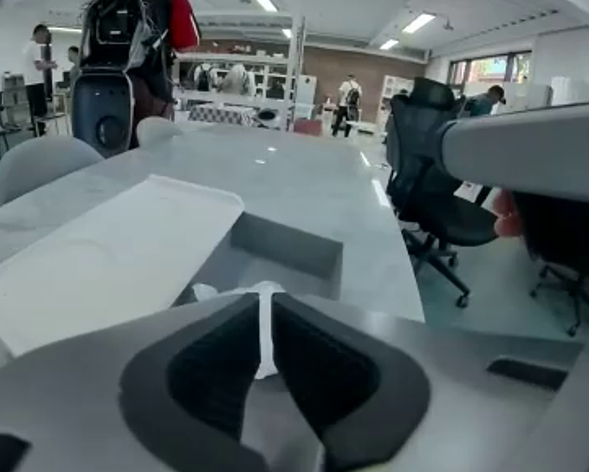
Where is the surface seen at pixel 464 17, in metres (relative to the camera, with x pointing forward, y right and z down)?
(2.646, 2.953, -3.314)

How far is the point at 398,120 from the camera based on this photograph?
1.26 meters

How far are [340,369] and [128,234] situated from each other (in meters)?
0.21

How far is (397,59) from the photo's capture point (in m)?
4.12

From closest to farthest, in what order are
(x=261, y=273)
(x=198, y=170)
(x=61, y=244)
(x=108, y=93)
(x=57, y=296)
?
(x=57, y=296) → (x=61, y=244) → (x=261, y=273) → (x=198, y=170) → (x=108, y=93)

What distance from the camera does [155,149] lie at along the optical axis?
618 millimetres

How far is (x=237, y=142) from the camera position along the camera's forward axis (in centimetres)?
77.9

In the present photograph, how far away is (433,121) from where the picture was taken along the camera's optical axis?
1275 mm

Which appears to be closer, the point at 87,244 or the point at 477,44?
the point at 87,244

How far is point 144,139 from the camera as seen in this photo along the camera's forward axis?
0.67 metres

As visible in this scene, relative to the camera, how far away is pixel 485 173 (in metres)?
0.09

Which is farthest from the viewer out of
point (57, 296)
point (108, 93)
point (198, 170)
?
point (108, 93)

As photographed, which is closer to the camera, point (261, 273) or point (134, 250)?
point (134, 250)

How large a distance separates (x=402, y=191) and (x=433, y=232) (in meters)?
0.31

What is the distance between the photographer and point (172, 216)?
0.24 metres

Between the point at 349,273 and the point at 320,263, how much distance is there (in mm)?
52

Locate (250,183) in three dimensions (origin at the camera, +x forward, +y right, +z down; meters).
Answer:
(0.515, -0.094, -0.111)

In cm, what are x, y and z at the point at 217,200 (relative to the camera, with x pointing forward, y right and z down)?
(28.1, -9.1, -4.1)

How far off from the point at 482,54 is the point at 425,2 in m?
1.90

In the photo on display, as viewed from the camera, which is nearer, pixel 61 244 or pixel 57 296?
pixel 57 296

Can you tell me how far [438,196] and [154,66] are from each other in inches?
64.55

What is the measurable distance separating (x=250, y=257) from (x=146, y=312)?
17.1 cm

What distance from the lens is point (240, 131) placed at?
93.6cm
